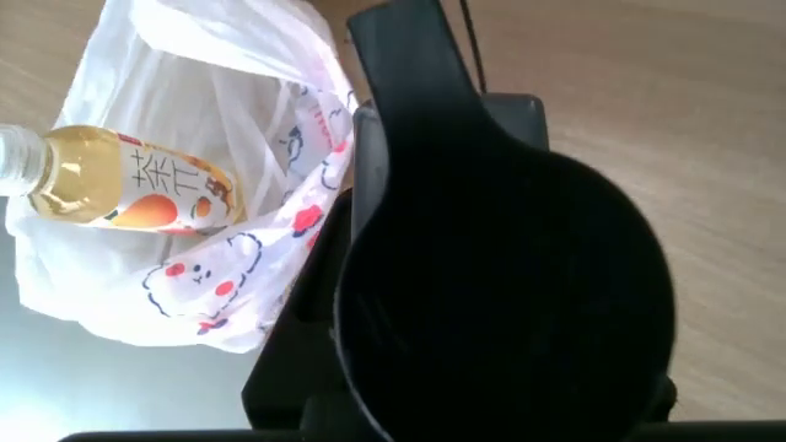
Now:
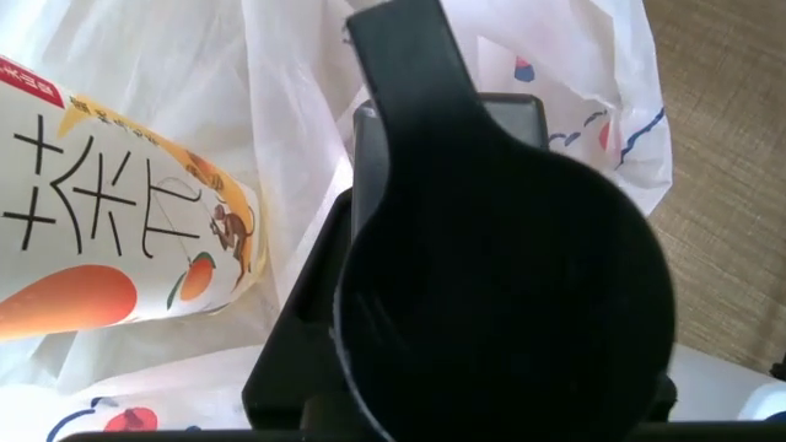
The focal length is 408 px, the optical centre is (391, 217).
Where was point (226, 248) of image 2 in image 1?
[215, 196]
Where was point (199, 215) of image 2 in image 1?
[198, 181]
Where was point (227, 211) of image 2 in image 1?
[214, 180]
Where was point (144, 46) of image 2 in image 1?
[173, 116]
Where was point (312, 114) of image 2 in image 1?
[250, 131]
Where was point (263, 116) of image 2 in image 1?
[230, 136]
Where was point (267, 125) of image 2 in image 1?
[232, 141]
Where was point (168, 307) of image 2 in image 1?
[193, 219]
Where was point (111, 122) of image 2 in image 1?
[157, 149]
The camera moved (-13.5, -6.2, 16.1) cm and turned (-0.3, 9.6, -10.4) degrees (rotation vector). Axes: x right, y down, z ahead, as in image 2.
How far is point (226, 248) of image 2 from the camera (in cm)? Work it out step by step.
In image 1: (215, 196)
Lens distortion: small
With the camera's turn undone = (215, 196) rotated by (0.3, -9.6, 10.4) degrees = (135, 151)
Disparity in y = 151 − 248 = -97 px
Pixels from centre = 151 − 217 = -66 px
Depth = (focal length × move down − pixels from centre × move ahead) / disparity = (408 × (-6.2) − (-66) × 16.1) / (-97) = (-2529.6 − (-1062.6)) / (-97) = -1467 / (-97) = 15.1 cm
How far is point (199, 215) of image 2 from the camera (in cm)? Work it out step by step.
In image 1: (198, 181)
Lens distortion: small
With the camera's turn undone = (198, 181) rotated by (0.3, -9.6, 10.4) degrees = (118, 131)
Disparity in y = 131 − 215 = -84 px
Pixels from centre = 131 − 217 = -86 px
Depth = (focal length × move down − pixels from centre × move ahead) / disparity = (408 × (-6.2) − (-86) × 16.1) / (-84) = (-2529.6 − (-1384.6)) / (-84) = -1145 / (-84) = 13.6 cm
